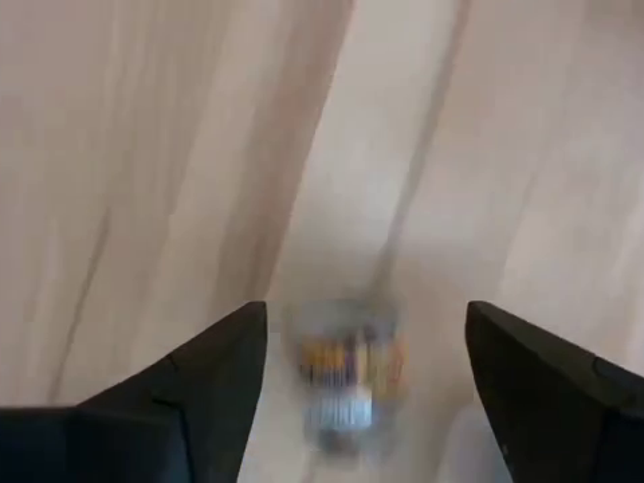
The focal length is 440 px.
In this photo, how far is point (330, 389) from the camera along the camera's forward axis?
185 millimetres

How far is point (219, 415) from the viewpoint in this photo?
0.070 metres

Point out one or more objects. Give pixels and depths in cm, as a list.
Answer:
- blurred jar (348, 369): 18.5 cm

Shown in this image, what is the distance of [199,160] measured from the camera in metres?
0.176

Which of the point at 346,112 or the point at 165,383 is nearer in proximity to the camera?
the point at 165,383

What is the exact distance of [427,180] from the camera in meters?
0.181

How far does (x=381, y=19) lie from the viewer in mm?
176

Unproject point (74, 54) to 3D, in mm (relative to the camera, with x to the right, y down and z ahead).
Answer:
(-98, -74, 172)

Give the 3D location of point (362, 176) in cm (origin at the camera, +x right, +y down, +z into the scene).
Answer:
(1.7, -2.7, 18.0)

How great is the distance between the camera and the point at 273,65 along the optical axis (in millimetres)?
175

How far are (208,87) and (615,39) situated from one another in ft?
0.561

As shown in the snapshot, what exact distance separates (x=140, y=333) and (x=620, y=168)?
8.48 inches

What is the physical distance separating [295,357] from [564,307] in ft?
0.388

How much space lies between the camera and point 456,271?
184 millimetres

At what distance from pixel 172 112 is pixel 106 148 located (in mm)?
30

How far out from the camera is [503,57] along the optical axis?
179 mm

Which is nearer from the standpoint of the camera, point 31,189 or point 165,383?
point 165,383
